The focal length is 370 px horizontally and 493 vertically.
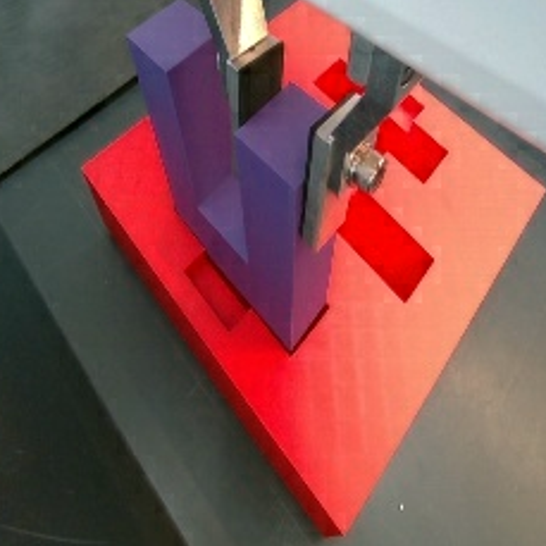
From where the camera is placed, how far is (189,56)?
0.519 ft

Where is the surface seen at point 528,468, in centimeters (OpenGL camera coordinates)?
(16.5, -9.5, -24.5)

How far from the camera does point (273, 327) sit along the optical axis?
205 mm

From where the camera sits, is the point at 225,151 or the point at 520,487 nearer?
the point at 225,151

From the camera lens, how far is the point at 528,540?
0.229 m

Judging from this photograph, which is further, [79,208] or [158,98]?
[79,208]

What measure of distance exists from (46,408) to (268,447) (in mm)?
118

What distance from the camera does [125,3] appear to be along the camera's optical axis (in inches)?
13.21

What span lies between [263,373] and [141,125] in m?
0.160

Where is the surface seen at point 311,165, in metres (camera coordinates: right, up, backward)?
(0.012, 0.026, -0.121)

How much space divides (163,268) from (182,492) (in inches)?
4.02

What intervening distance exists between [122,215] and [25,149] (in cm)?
14.5

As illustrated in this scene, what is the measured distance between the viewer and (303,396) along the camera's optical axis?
0.199m

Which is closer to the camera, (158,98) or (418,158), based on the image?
(158,98)

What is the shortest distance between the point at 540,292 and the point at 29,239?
399mm

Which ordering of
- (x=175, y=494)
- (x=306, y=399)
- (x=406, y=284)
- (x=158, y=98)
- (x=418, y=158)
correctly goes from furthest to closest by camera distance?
(x=418, y=158) → (x=406, y=284) → (x=175, y=494) → (x=306, y=399) → (x=158, y=98)

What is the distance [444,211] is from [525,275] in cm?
10.5

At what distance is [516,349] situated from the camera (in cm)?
27.6

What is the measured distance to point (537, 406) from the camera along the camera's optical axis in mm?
260

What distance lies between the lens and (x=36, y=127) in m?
0.308

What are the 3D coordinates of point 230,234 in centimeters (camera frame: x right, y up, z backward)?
(-2.3, 1.5, -19.9)

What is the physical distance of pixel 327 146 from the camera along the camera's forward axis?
112 millimetres

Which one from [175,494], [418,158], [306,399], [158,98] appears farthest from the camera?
[418,158]
